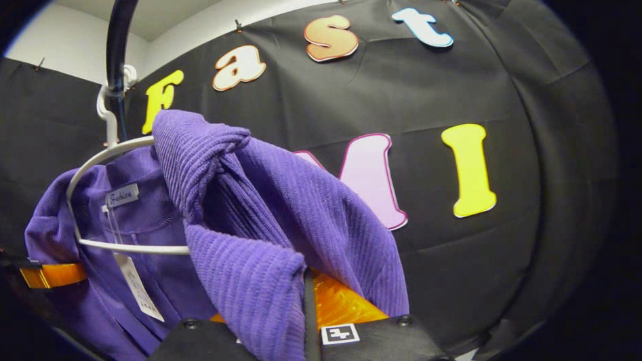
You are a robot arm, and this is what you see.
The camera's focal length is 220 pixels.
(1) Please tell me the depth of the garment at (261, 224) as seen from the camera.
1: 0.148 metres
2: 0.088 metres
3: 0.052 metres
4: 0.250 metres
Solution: 2
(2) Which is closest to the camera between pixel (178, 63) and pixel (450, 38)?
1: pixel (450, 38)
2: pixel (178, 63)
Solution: 1
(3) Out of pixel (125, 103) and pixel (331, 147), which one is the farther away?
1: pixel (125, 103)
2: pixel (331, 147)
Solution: 1
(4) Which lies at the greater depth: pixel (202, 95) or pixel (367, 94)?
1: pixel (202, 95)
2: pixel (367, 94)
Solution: 1
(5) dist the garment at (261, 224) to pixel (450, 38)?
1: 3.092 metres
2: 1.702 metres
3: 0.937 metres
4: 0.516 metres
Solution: 3
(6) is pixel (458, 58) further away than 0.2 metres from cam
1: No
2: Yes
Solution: 2
